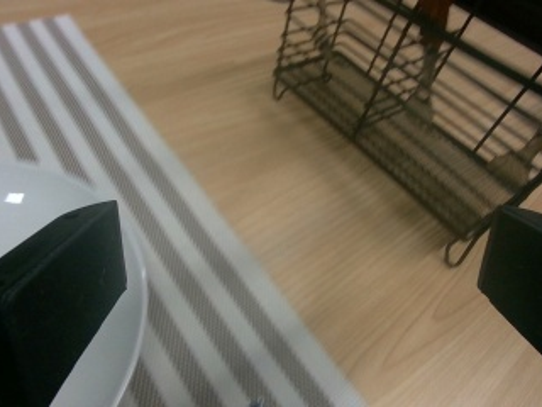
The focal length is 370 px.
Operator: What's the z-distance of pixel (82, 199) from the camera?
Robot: 8.7 inches
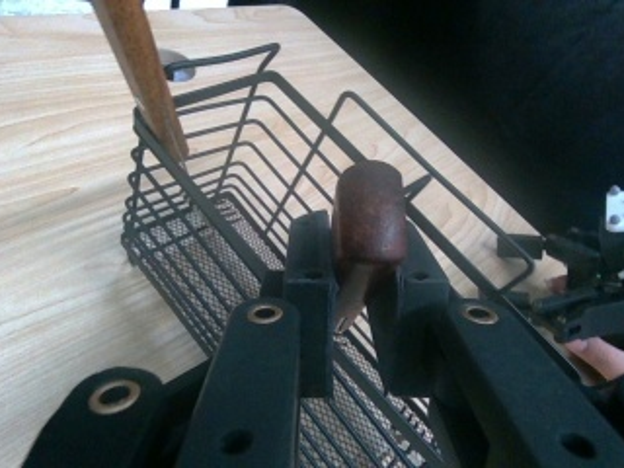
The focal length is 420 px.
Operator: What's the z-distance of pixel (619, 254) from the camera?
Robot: 12.4 inches
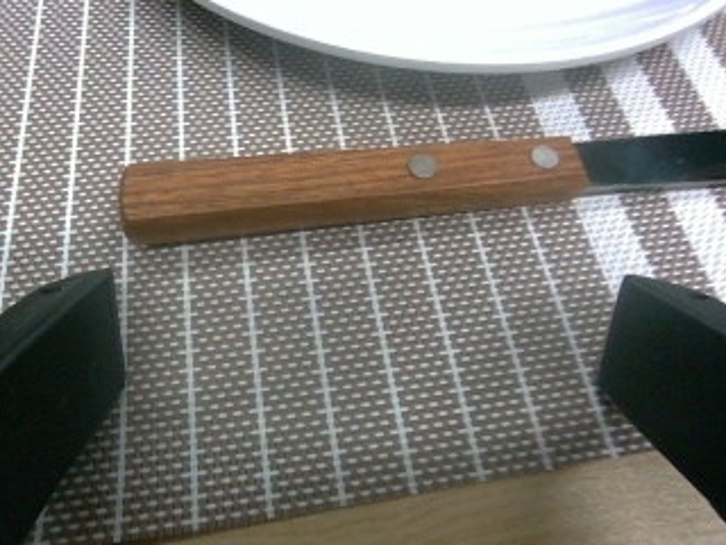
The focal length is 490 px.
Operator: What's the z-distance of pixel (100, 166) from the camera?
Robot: 4.4 inches
